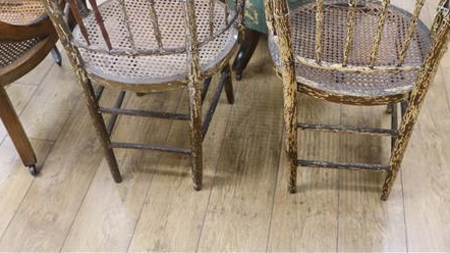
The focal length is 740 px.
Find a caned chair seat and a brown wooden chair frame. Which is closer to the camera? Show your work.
Caned chair seat: at (149, 42), depth ≈ 212.9 cm
Brown wooden chair frame: at (426, 69), depth ≈ 187.3 cm
Comparison: 187.3 < 212.9
Closer to the camera: brown wooden chair frame
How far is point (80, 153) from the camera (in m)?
2.463
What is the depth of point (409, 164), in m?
2.395
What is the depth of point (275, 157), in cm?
243.0
